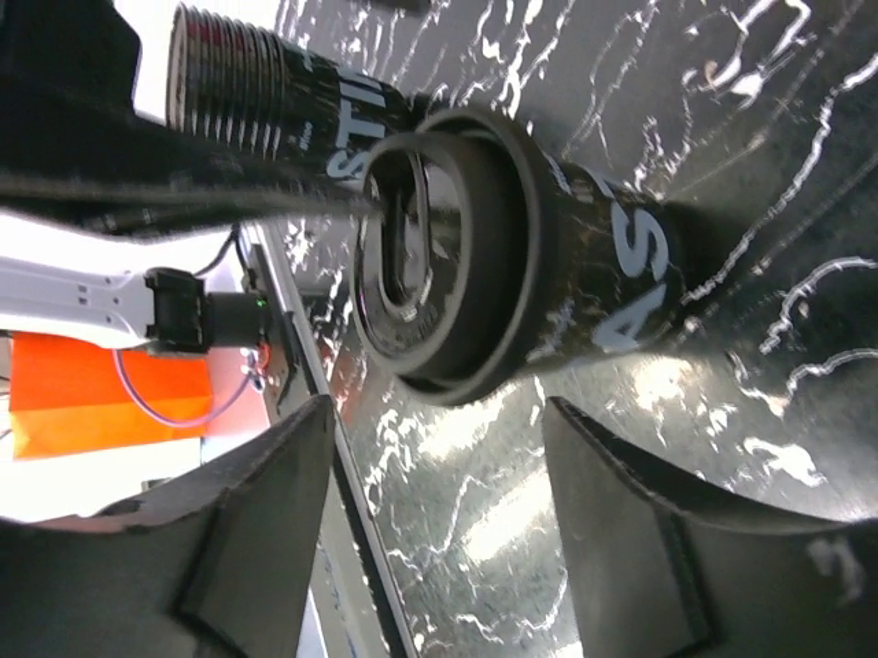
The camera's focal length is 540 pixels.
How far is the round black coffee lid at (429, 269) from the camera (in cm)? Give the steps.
Actual size ~ 6.7 cm
Edges: (414, 376), (449, 134)
Size in the image = sqrt((449 - 414)**2 + (376 - 134)**2) = 245 px
Distance from the camera = focal length * actual size / size in the image = 540 * 6.7 / 245 = 14.8 cm
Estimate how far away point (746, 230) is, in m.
0.181
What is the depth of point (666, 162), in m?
0.206
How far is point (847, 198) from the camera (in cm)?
15.7
